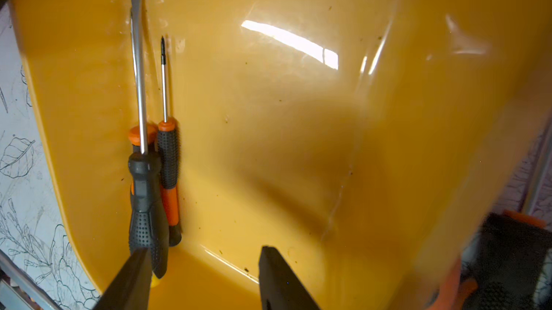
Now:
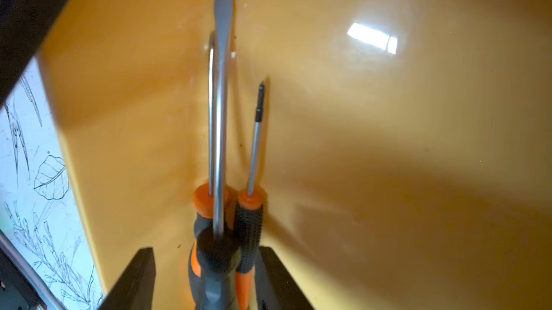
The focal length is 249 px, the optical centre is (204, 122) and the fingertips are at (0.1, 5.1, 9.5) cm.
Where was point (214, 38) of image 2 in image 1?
[132, 12]
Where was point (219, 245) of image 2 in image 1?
[144, 156]
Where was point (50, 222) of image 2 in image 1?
[14, 198]
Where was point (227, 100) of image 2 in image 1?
[143, 53]
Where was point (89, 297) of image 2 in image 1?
[51, 260]
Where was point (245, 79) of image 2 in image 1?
[156, 40]
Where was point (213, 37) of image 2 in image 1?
[131, 11]
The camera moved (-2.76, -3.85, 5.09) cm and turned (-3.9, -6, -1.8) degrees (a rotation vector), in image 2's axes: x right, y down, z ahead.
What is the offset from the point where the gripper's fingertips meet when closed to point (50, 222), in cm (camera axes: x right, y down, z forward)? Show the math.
Match in image 1: (14, 198)
Lens distortion: small
With the camera's turn undone = (14, 198) rotated by (3.9, 6, 1.8) degrees = (53, 170)
Parallax in y = 170 - 222 = -52 px
Pixels from centre = 170 - 122 = 48 px
Depth = (focal length × move down - pixels from centre × move ahead) / parallax = (249 × (-3.85) - 48 × 5.09) / (-52) = (-958.65 - 244.32) / (-52) = -1202.97 / (-52) = 23.1 cm
Right of the camera ≈ -14.3 cm
Down from the camera ≈ 8.7 cm
Offset = (right, down, depth) - fingertips = (-14.3, 8.7, 23.1) - (0.1, 5.1, 9.5) = (-14.4, 3.6, 13.6) cm
Between the fingers? no
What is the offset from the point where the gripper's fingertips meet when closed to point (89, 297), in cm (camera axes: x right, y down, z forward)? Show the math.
Match in image 1: (51, 260)
Lens distortion: small
With the camera's turn undone = (51, 260) rotated by (3.9, 6, 1.8) degrees = (86, 228)
Parallax in y = 228 - 297 = -69 px
Pixels from centre = 228 - 122 = 106 px
Depth = (focal length × move down - pixels from centre × move ahead) / parallax = (249 × (-3.85) - 106 × 5.09) / (-69) = (-958.65 - 539.54) / (-69) = -1498.19 / (-69) = 21.7 cm
Right of the camera ≈ -10.0 cm
Down from the camera ≈ 14.3 cm
Offset = (right, down, depth) - fingertips = (-10.0, 14.3, 21.7) - (0.1, 5.1, 9.5) = (-10.1, 9.2, 12.2) cm
Between the fingers? no
